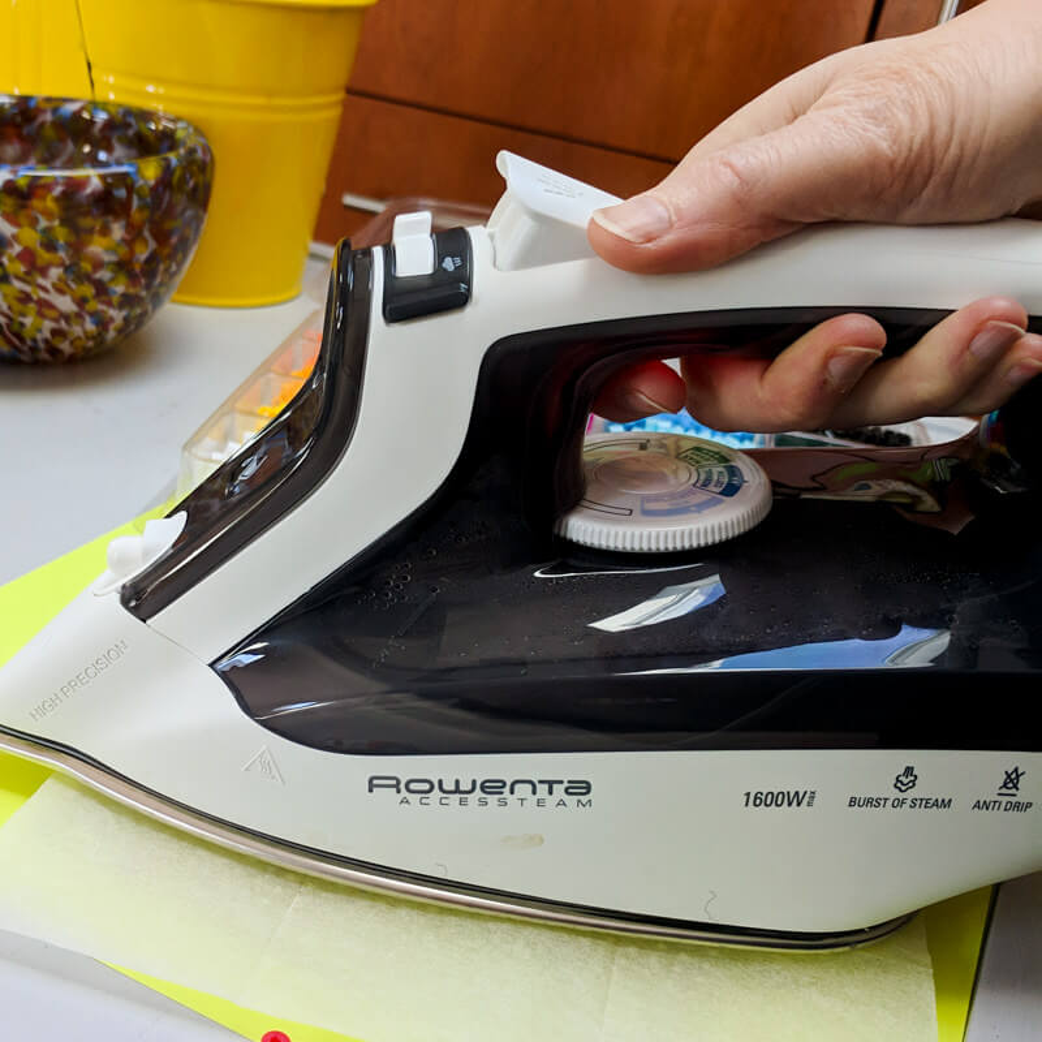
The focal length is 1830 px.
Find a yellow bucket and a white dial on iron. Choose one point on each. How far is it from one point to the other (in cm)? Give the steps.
Yellow bucket: pixel (128, 35), depth: about 64.5 cm
White dial on iron: pixel (663, 494), depth: about 42.4 cm
Difference in the image plane: about 23.3 cm
Depth difference = 64.5 - 42.4 = 22.1 cm
Total distance = sqrt(difference in the image plane^2 + depth difference^2) = sqrt(23.3^2 + 22.1^2) = 32.1 cm
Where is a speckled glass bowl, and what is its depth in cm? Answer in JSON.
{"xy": [24, 214], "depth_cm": 55.4}
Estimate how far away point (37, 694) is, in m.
0.42
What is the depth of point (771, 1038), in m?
0.39
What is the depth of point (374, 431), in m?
0.40
